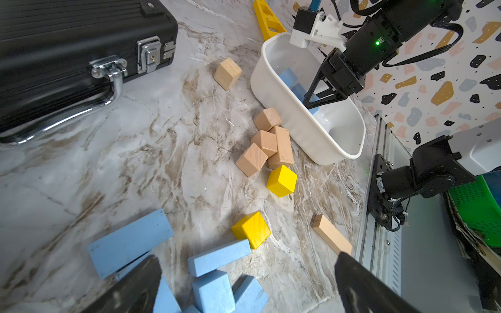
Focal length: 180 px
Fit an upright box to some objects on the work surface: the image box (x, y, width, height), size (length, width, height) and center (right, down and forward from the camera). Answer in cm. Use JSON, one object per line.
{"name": "natural wooden block", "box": [235, 143, 33, 34], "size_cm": [3.0, 2.9, 3.0], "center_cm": [0.0, 0.7, 25.1]}
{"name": "yellow cube", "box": [266, 165, 31, 32], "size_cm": [3.4, 3.0, 3.1], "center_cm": [4.4, 3.7, 26.3]}

